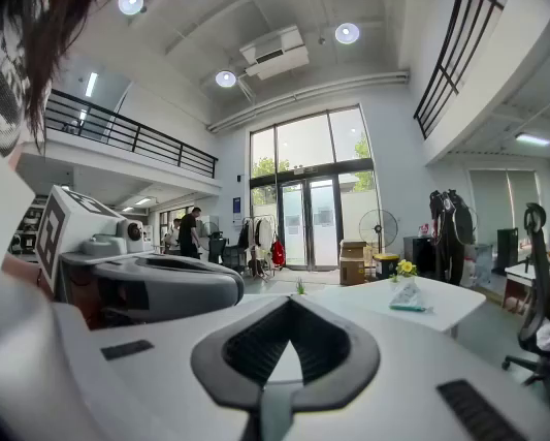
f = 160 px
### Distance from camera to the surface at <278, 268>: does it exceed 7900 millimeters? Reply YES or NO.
NO.

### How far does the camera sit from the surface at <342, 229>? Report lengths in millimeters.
3467 millimeters.

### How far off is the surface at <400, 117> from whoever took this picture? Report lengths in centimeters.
259.3 centimeters.

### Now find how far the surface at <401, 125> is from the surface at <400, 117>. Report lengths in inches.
9.6 inches.

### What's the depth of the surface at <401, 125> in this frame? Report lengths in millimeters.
2599 millimeters.

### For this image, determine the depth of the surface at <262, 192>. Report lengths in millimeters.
4482 millimeters.

